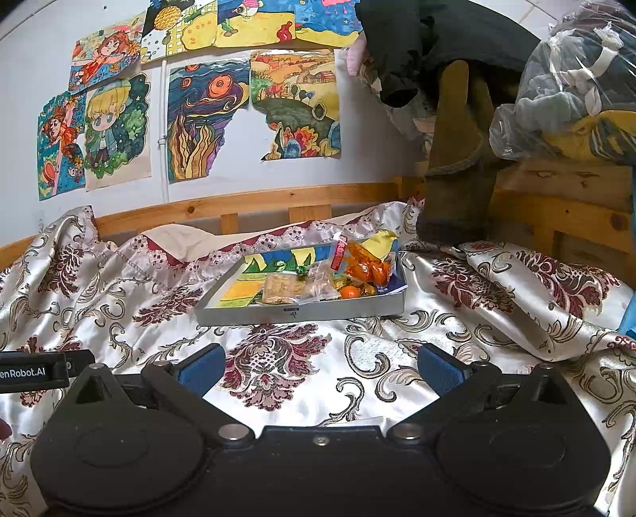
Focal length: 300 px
A string stretched from the shallow grey cardboard box tray at (x=301, y=312) to pixel (x=254, y=266) would measure 28.3 cm.
Weighing pixel (x=468, y=337) against pixel (x=179, y=272) for camera distance, the nearer is pixel (x=468, y=337).
The 3D distance between pixel (x=179, y=272) and pixel (x=213, y=233) comes to 15.8 cm.
